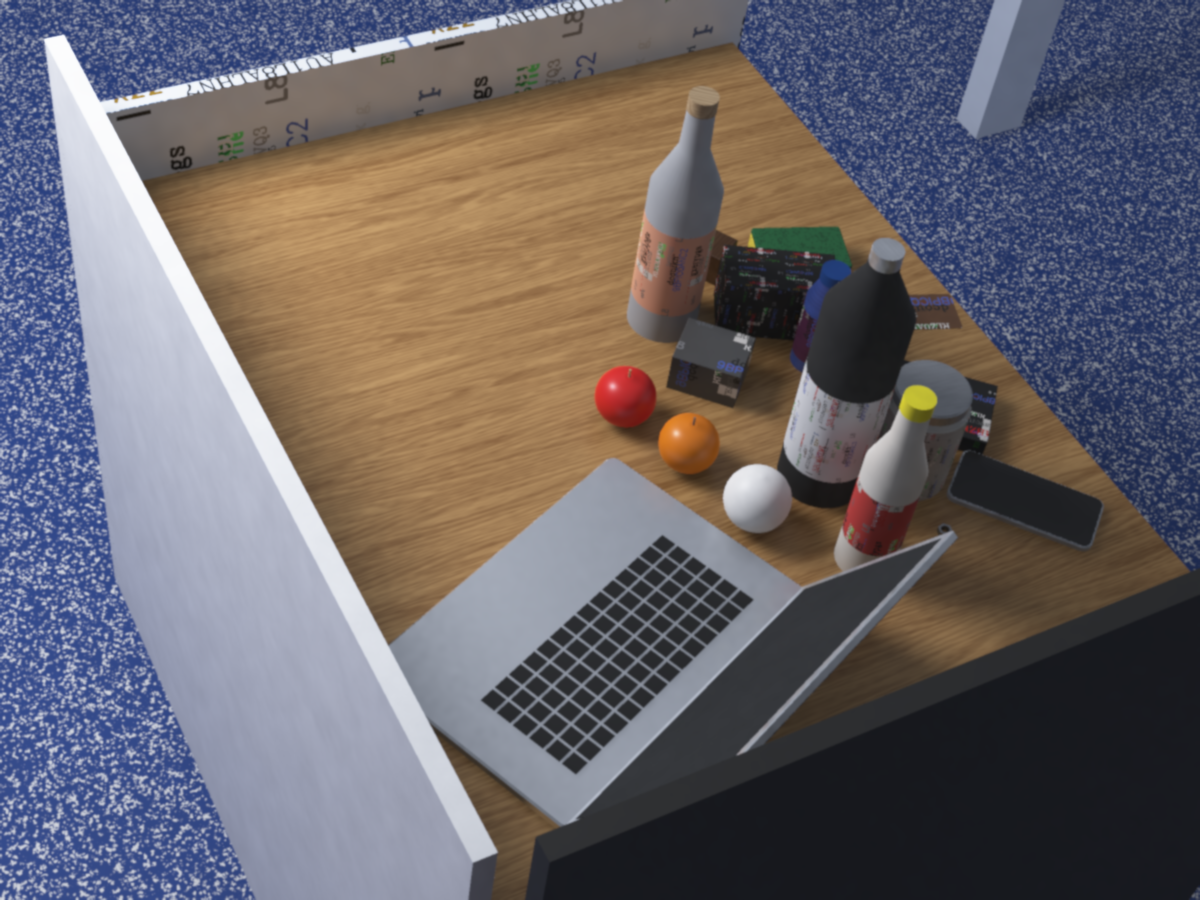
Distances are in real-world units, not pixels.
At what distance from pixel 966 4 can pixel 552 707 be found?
2.47 metres

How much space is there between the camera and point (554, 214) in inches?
83.83

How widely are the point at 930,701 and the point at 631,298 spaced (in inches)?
31.33

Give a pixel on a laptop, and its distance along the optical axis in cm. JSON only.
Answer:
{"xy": [631, 646], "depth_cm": 172.9}

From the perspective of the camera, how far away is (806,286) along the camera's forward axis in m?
1.99

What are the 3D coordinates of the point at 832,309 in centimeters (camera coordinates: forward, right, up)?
(172.3, 21.3, 12.8)

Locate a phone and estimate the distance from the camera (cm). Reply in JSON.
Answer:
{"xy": [1025, 500], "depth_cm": 191.0}

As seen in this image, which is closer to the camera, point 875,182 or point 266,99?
point 266,99

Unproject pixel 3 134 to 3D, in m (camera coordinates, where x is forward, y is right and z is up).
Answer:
(3.168, -1.003, 0.531)

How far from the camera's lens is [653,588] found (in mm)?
1777

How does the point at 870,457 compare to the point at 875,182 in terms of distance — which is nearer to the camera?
the point at 870,457

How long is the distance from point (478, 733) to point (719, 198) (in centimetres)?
59.9

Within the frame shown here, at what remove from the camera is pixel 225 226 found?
2.06 metres

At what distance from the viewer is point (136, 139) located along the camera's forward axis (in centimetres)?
204.4

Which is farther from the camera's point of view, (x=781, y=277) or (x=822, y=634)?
(x=781, y=277)

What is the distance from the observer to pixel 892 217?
328.6cm

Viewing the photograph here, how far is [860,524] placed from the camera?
1777 mm

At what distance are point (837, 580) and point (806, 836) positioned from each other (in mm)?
395

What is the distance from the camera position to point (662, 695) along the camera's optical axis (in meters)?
1.70
